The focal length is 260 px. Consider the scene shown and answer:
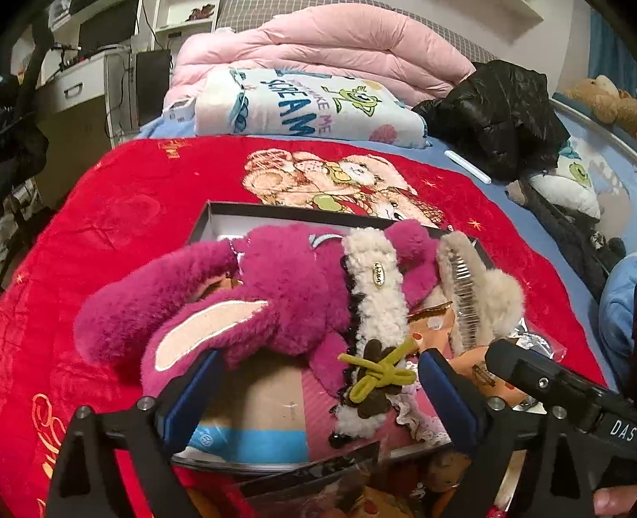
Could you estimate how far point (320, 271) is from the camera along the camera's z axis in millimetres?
148

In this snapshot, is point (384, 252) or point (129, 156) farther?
point (129, 156)

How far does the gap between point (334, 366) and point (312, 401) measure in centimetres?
2.9

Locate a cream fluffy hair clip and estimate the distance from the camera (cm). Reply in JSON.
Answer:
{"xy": [478, 291], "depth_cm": 18.1}

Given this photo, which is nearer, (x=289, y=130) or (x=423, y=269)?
(x=423, y=269)

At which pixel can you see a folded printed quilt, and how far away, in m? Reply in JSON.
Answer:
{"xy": [303, 103], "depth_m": 0.491}

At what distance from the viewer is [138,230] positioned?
0.231 meters

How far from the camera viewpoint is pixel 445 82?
725mm

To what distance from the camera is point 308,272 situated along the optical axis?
0.144 metres

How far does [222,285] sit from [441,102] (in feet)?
2.834

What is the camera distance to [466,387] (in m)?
0.072

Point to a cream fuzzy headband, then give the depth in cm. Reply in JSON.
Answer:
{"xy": [376, 291], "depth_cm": 13.4}

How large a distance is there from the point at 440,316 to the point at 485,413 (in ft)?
0.384

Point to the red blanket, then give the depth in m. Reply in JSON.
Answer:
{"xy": [132, 224], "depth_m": 0.236}

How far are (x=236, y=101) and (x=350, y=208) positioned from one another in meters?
0.356

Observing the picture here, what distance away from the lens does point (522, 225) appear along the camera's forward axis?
0.475m

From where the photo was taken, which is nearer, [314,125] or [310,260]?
[310,260]

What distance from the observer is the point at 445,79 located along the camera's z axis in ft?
2.336

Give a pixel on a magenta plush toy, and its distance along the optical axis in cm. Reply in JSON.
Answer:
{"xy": [253, 300], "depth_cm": 13.2}

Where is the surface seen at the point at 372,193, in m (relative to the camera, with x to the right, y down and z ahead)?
(0.081, -0.099, 0.371)

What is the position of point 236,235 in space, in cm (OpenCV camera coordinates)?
(-7.8, -2.3, 23.7)

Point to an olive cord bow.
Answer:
[380, 373]

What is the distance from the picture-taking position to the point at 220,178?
326 mm
